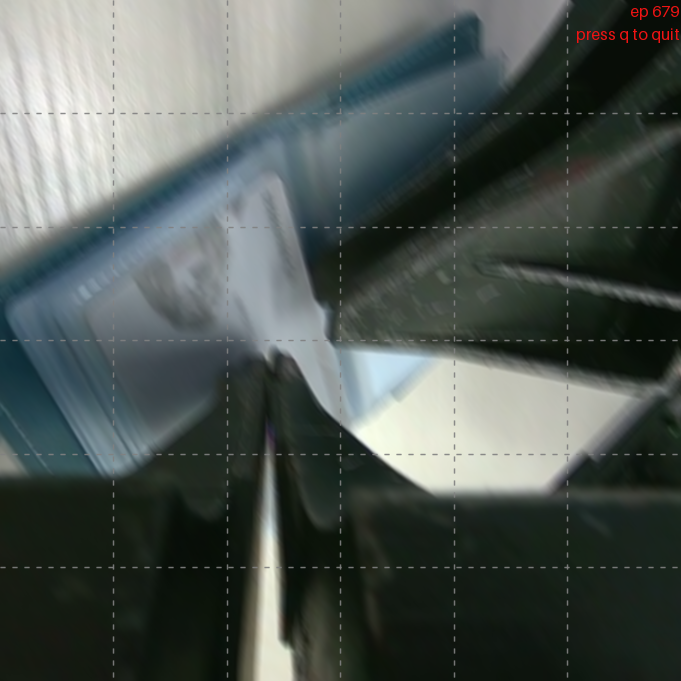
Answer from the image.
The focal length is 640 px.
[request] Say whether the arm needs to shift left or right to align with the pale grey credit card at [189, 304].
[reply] left
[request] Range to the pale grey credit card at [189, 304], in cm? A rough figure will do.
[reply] approx. 14 cm
